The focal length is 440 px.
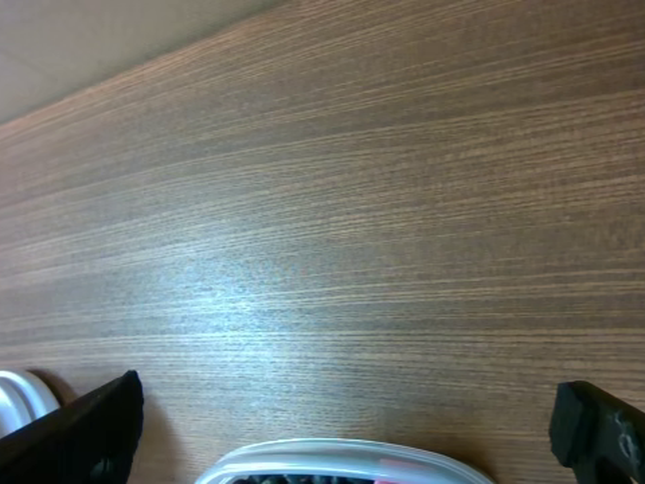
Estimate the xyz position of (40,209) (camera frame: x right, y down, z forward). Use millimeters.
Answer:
(-260, -31, 422)

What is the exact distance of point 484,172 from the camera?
0.777 feet

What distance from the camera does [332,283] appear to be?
10.67 inches

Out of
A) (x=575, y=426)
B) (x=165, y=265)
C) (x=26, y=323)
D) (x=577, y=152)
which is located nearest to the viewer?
(x=575, y=426)

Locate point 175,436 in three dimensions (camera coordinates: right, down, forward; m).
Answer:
(-0.101, 0.135, 0.310)

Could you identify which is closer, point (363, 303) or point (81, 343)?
point (363, 303)

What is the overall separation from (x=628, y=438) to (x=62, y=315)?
41.7cm

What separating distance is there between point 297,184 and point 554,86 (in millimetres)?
163

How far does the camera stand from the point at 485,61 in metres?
0.245

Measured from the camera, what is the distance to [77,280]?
0.383m

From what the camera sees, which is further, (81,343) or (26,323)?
(26,323)

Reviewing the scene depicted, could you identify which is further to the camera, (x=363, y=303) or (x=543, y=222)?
(x=363, y=303)

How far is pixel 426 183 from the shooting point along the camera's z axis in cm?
25.1

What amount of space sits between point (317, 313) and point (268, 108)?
151 millimetres

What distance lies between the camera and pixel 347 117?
0.283m

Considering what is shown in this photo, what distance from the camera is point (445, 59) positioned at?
257mm

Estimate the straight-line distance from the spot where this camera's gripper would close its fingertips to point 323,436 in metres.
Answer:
0.183

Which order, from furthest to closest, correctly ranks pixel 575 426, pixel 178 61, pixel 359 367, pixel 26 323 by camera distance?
pixel 26 323 → pixel 178 61 → pixel 359 367 → pixel 575 426

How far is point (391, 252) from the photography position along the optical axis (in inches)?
10.06

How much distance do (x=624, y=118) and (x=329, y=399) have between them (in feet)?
0.726

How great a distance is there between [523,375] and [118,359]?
0.955 ft

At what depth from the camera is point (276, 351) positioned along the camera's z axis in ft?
0.927

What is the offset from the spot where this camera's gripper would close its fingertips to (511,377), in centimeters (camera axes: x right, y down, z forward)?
(9.0, 3.5, 12.1)

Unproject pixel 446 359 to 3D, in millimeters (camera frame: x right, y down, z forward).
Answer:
(68, 64, 232)

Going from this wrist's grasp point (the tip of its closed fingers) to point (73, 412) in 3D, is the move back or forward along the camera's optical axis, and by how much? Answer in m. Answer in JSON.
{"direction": "back", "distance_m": 0.018}

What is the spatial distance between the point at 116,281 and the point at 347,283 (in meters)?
0.203

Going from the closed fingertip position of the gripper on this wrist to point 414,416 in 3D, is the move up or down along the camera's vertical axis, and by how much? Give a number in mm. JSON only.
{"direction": "down", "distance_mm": 61}
